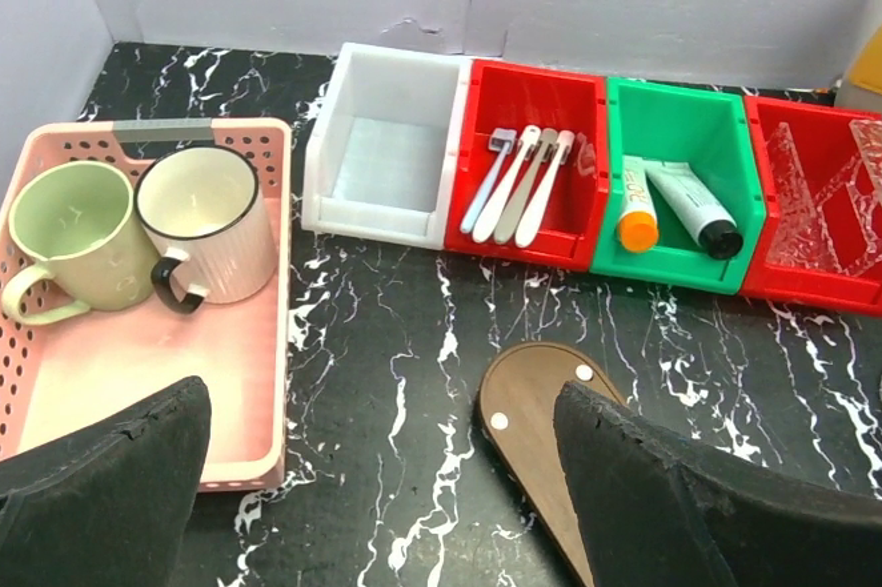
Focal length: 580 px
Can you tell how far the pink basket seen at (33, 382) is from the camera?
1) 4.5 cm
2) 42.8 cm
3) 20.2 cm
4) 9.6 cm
2

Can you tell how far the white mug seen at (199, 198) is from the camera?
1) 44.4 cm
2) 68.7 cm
1

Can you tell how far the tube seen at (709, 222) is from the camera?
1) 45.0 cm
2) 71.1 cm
1

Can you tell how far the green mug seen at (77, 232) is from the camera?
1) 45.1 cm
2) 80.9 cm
1

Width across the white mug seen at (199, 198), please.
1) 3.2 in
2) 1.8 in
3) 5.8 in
1

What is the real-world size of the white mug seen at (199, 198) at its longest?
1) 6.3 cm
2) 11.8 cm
2

